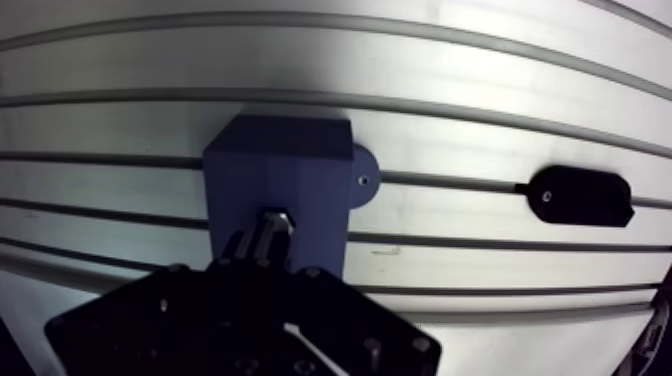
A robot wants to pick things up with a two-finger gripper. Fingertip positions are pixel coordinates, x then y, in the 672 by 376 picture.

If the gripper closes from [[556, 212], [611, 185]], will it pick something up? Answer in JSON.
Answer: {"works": false, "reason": "too_narrow"}

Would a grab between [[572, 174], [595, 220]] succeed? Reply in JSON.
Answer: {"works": false, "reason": "slips"}

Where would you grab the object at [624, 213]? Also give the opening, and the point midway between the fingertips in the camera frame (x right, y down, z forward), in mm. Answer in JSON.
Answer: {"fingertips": [[575, 229], [593, 165]], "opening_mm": 56, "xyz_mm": [197, 0, 252]}

